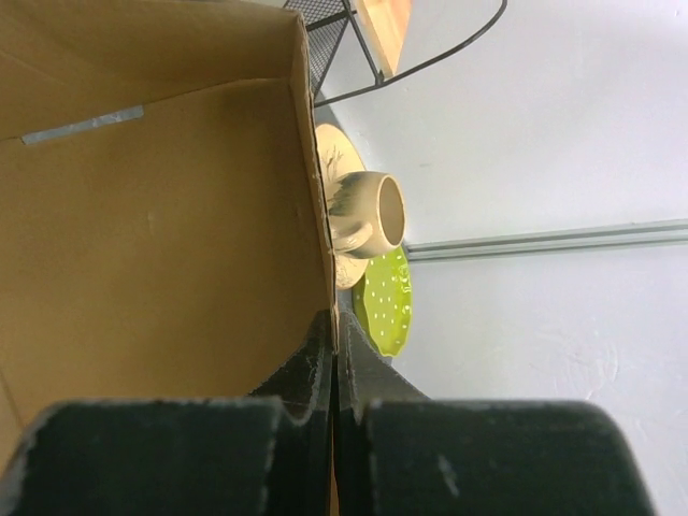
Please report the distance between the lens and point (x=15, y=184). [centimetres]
Around 16.0 centimetres.

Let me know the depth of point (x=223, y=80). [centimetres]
Around 16.2 centimetres.

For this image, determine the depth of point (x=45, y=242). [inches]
Around 6.3 inches.

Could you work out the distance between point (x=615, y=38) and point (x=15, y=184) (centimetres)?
Around 56.8 centimetres.

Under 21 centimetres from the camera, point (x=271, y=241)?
Yes.

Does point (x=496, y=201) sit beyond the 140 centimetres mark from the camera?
No.

